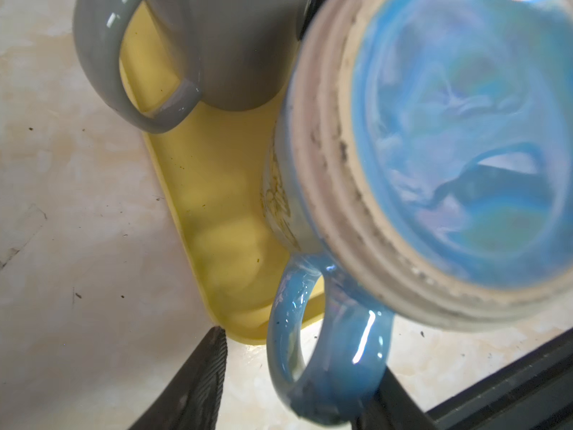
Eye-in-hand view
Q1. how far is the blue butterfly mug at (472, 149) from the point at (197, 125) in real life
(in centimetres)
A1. 14.3 centimetres

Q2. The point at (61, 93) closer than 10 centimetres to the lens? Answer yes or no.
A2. no

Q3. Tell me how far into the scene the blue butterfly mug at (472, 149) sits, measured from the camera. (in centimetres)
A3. 5.3 centimetres

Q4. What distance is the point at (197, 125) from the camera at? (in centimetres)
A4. 14.9 centimetres

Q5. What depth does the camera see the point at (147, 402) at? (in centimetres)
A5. 14.5 centimetres

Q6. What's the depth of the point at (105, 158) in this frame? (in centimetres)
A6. 14.3 centimetres

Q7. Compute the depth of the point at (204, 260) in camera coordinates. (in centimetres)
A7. 14.6 centimetres

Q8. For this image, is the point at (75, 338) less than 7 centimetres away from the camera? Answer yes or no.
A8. no

